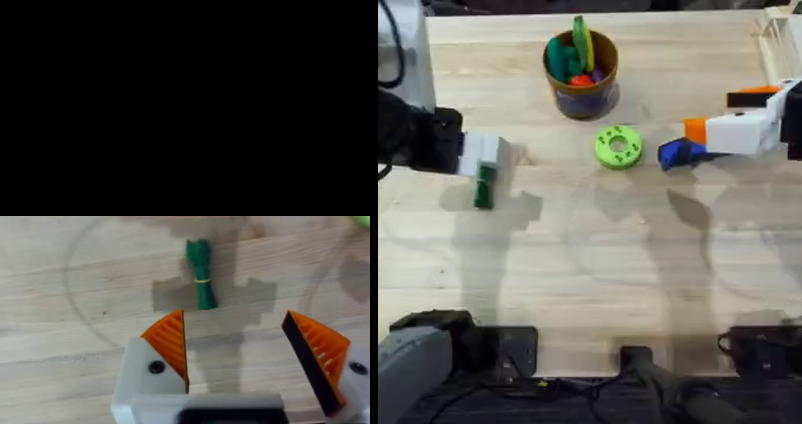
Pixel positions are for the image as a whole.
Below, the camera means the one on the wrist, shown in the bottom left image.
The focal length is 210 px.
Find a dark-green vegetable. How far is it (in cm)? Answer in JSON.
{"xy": [200, 274], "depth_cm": 29.2}
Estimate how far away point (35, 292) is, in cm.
31.0
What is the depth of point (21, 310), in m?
0.315
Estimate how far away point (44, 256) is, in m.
0.301
